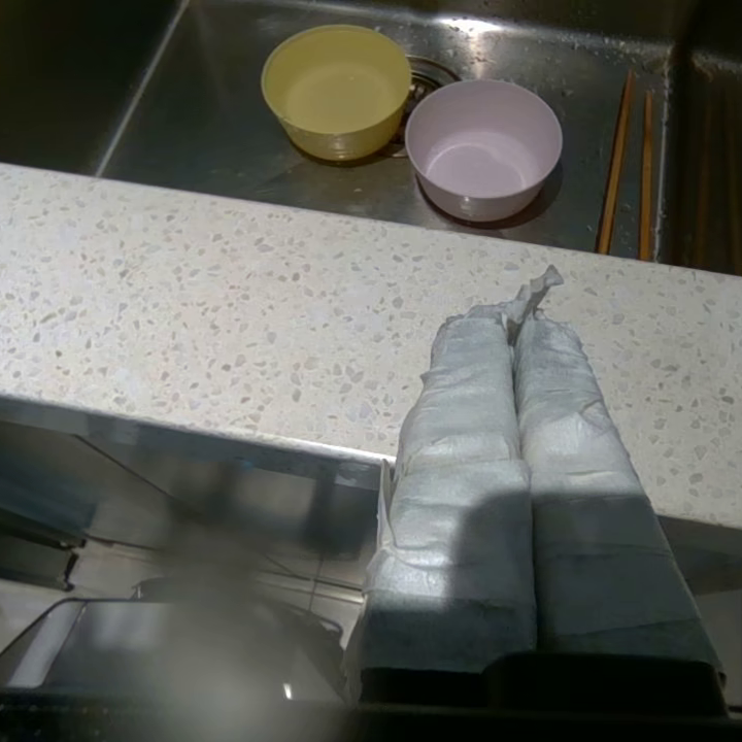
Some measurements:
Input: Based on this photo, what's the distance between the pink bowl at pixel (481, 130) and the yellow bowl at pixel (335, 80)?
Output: approx. 13 cm
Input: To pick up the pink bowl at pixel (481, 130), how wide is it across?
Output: approx. 12 cm
